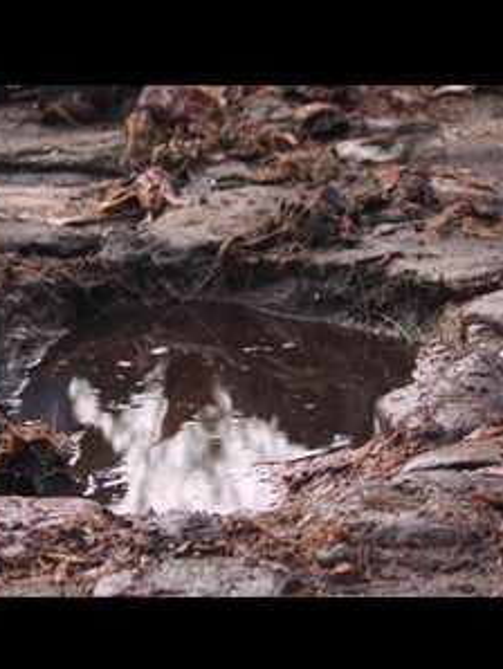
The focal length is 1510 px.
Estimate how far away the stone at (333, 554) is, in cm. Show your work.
Endpoints: (316, 559), (355, 550)
Physical span ~ 9.0 cm
Span in the image = sqrt((355 - 316)**2 + (559 - 550)**2) = 40 px
Depth = focal length * physical span / span in the image = 1510 * 9.0 / 40 = 339.8 cm
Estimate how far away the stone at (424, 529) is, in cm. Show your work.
Endpoints: (371, 531), (466, 532)
Physical span ~ 21.9 cm
Span in the image = sqrt((466 - 371)**2 + (532 - 531)**2) = 95 px
Depth = focal length * physical span / span in the image = 1510 * 21.9 / 95 = 348.1 cm
